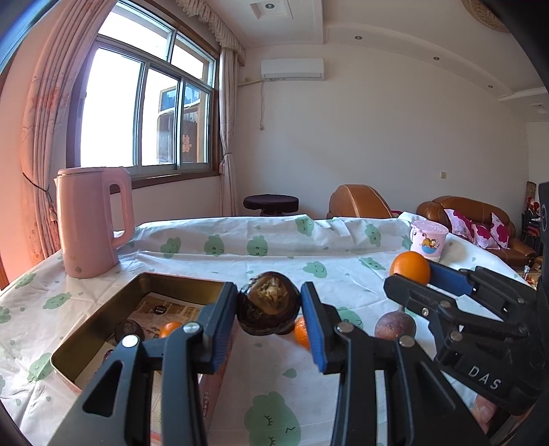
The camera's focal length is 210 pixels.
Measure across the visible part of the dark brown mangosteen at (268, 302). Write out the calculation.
True size: about 3.8 cm
Endpoints: (268, 271), (268, 335)
Size in the image = 335 - 271 = 64 px
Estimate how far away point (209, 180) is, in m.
2.179
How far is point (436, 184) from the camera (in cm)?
208.9
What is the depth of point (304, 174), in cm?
247.9
